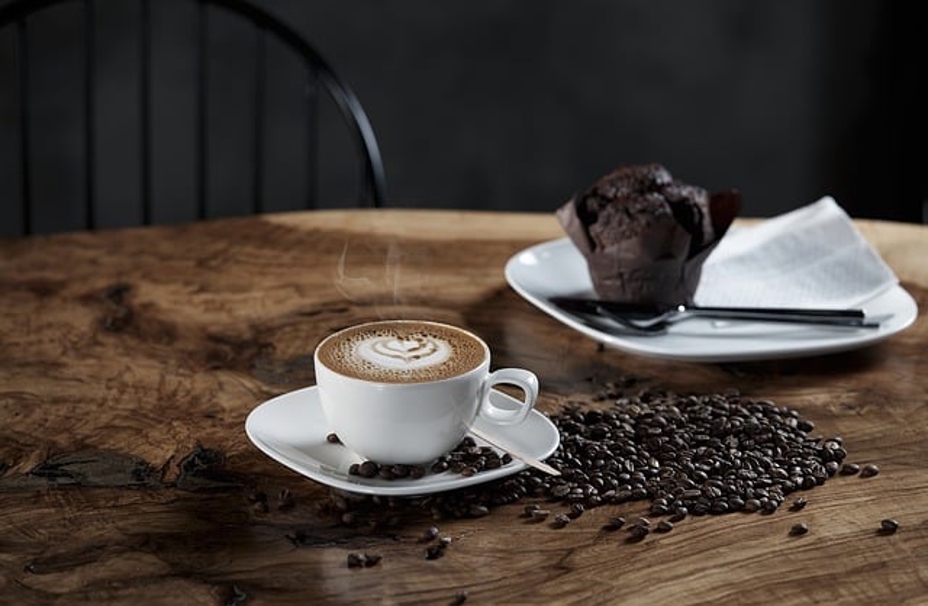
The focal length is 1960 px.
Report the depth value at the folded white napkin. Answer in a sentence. The image puts the folded white napkin at a depth of 49.3 in.
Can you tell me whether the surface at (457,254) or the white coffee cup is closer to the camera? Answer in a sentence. Of the surface at (457,254) and the white coffee cup, the one in front from the camera's view is the white coffee cup.
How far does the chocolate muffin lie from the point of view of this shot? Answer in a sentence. The camera is separated from the chocolate muffin by 45.8 in.
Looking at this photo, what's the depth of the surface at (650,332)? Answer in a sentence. By my estimate, the surface at (650,332) is 44.9 in from the camera.
